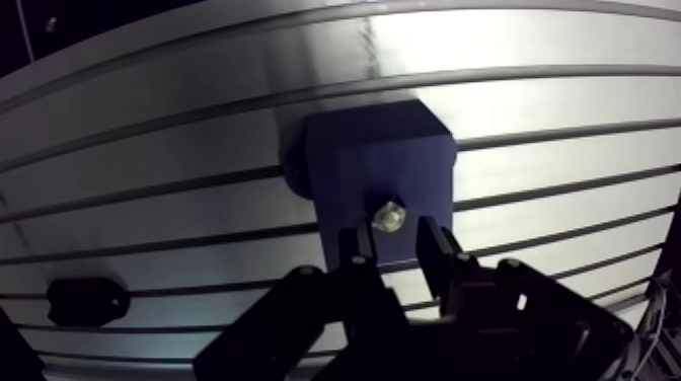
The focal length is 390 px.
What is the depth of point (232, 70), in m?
0.235
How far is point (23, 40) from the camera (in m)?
0.212
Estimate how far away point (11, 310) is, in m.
0.347
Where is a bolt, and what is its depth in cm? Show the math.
Position in the image: (391, 215)
Endpoints: (379, 229), (401, 207)
Size in pixels = √((401 - 379)² + (229 - 207)²) = 31 px
Actual size ≈ 1.6 cm
Depth = focal length · actual size / size in pixels = 390 · 1.6 / 31 = 20.1 cm
